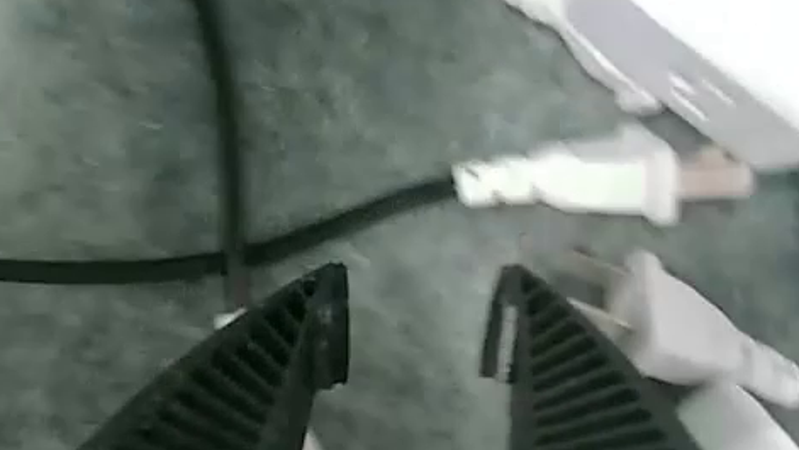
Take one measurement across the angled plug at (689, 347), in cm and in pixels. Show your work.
Physical size ≈ 1.7 cm
Opposite edges: (665, 380), (720, 309)
Size in the image = √((720 - 665)² + (380 - 309)²) = 90 px
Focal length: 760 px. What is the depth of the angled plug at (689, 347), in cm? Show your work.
Depth = focal length × physical size / size in the image = 760 × 1.7 / 90 = 14.4 cm
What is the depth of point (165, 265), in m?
0.14
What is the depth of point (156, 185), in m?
0.14
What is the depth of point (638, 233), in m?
0.16
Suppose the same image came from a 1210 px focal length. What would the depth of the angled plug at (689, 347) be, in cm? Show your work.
Depth = focal length × physical size / size in the image = 1210 × 1.7 / 90 = 22.9 cm
